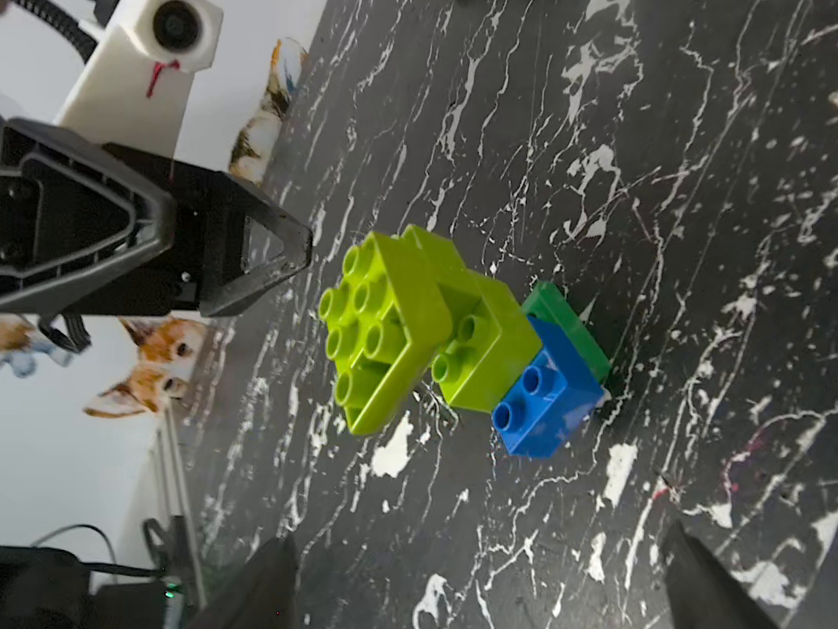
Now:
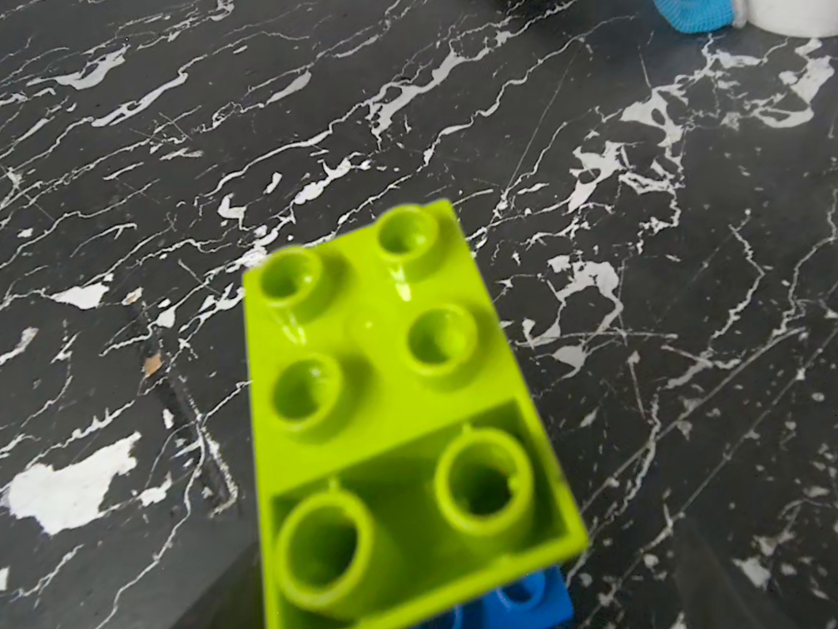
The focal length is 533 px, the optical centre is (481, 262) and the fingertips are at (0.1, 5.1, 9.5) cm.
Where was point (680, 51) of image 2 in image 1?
out of view
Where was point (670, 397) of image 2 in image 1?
[665, 215]
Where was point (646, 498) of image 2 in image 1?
[664, 295]
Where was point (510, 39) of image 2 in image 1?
[501, 17]
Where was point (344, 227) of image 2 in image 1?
[454, 233]
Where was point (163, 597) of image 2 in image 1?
[448, 483]
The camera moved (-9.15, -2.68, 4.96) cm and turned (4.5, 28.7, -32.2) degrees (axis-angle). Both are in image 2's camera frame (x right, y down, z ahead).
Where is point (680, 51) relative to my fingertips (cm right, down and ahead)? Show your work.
Same point in image 1: out of view, so can't triangulate
Depth ≈ 24.6 cm
Right of the camera ≈ 9.2 cm
Down from the camera ≈ -9.1 cm
Offset = (right, down, depth) - fingertips = (9.2, -9.1, 24.6) - (0.1, 5.1, 9.5) = (9.1, -14.2, 15.1) cm
Would the fingertips close on that exact spot? no
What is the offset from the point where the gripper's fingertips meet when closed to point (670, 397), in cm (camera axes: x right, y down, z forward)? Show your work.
Same point in image 1: (665, 215)
Lens distortion: small
Corrected for the turn = (665, 215) rotated by (-4.5, -28.7, 32.2) degrees = (389, 285)
Shift in x = 389 - 670 = -281 px
Pixels from centre = 389 - 481 = -92 px
Depth = (focal length × move right - pixels from centre × move ahead) / shift = (533 × (-9.15) - (-92) × 4.96) / (-281) = (-4876.95 - (-456.32)) / (-281) = -4420.63 / (-281) = 15.7 cm
Right of the camera ≈ 5.6 cm
Down from the camera ≈ 3.7 cm
Offset = (right, down, depth) - fingertips = (5.6, 3.7, 15.7) - (0.1, 5.1, 9.5) = (5.5, -1.4, 6.2) cm
Would the fingertips close on that exact spot? no
